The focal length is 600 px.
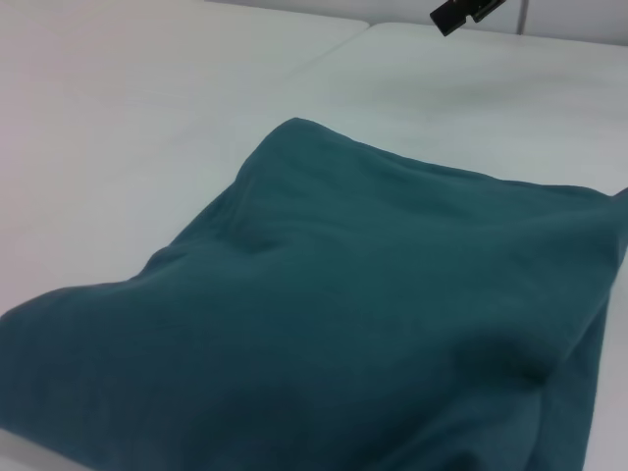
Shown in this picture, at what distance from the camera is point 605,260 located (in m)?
0.31

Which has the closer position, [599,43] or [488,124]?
[488,124]

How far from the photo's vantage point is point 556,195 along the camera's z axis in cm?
37.0

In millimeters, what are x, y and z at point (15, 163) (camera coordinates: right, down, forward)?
(-223, -58, 461)

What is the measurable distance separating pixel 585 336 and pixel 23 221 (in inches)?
13.29

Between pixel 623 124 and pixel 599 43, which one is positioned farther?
pixel 599 43

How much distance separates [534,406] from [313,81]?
1.403 ft

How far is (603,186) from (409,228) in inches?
6.32

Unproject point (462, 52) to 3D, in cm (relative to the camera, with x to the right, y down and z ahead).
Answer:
(17.0, -20.5, 66.1)

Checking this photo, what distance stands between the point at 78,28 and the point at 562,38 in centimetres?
59.3

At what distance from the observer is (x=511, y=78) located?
584 millimetres

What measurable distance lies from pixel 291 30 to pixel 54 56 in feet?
0.92

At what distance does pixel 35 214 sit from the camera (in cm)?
39.9

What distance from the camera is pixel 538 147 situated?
1.503 feet

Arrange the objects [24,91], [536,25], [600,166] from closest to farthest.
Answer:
[600,166] < [24,91] < [536,25]

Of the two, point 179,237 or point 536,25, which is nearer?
point 179,237

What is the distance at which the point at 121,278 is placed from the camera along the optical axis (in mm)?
338

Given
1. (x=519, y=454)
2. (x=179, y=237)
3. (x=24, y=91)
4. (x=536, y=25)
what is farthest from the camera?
(x=536, y=25)

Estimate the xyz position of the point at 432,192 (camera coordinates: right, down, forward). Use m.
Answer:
(0.076, -0.028, 0.364)

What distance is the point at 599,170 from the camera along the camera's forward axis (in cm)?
42.4

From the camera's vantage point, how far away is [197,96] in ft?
1.88

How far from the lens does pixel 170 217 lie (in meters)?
0.39

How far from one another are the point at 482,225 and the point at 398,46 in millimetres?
403
